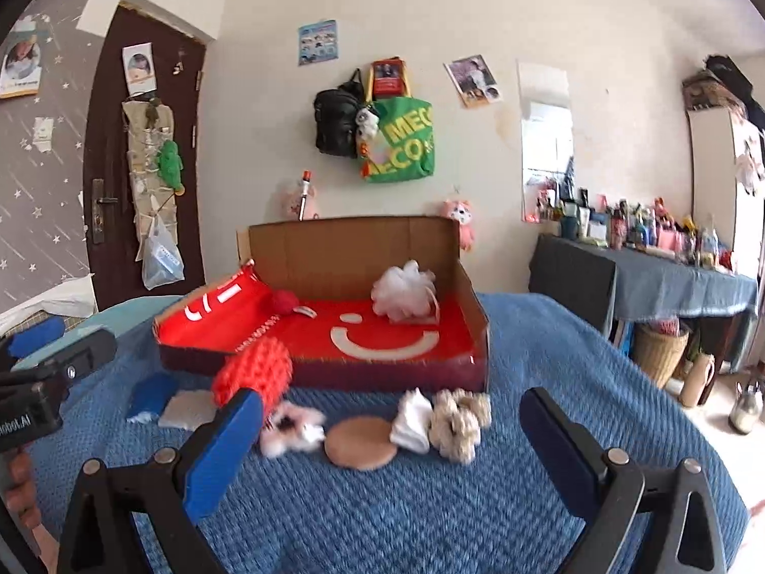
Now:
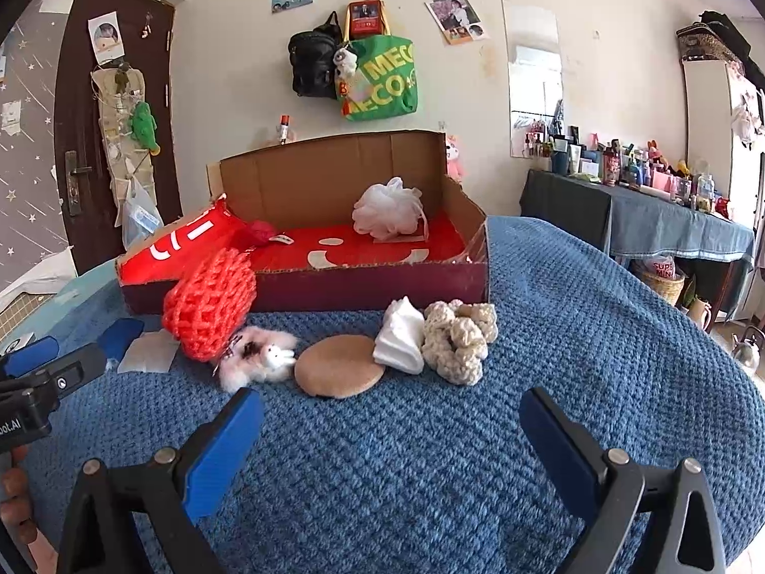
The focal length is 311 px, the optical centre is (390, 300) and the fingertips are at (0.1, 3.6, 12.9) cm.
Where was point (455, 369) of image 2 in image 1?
[453, 451]
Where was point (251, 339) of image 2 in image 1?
[286, 413]
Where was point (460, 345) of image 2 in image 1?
[459, 433]
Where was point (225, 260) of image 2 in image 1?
[268, 349]
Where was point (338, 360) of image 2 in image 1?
[360, 439]
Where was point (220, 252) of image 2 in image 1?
[263, 341]
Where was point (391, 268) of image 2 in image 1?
[407, 365]
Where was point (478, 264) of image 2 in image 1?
[479, 364]
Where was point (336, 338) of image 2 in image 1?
[359, 420]
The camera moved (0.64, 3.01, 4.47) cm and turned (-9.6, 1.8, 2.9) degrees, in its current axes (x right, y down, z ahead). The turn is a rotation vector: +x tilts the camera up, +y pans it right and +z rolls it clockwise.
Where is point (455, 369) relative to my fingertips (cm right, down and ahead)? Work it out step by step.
Same point in image 1: (453, 451)
Lens distortion: too large to triangulate
Depth by eye ≈ 15.9 cm
Right of the camera = (x - centre x) × depth / focal length = (455 - 390) × 15.9 / 311 = 3.3 cm
Down from the camera = (y - centre y) × depth / focal length = (369 - 300) × 15.9 / 311 = 3.5 cm
From the fingertips = (right, down, depth) - fingertips = (3.3, 3.5, 15.9) - (0.1, 3.6, 12.9) = (3.2, -0.1, 3.0) cm
Between the fingers? no
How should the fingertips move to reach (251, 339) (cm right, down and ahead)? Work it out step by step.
Same point in image 1: (286, 413)
Lens distortion: small
Without the rotation = (286, 413) rotated by (9.6, -1.8, -2.9) degrees = (284, 363)
Parallax in x = 284 - 251 = 33 px
Pixels from centre = 284 - 390 = -106 px
Depth = (focal length × move right - pixels from centre × move ahead) / parallax = (311 × 0.64 - (-106) × 4.47) / 33 = (199.04 - (-473.82)) / 33 = 672.86 / 33 = 20.4 cm
Right of the camera ≈ -9.8 cm
Down from the camera ≈ 2.7 cm
From the fingertips = (right, down, depth) - fingertips = (-9.8, 2.7, 20.4) - (0.1, 3.6, 12.9) = (-9.9, -0.9, 7.5) cm
Between the fingers? no
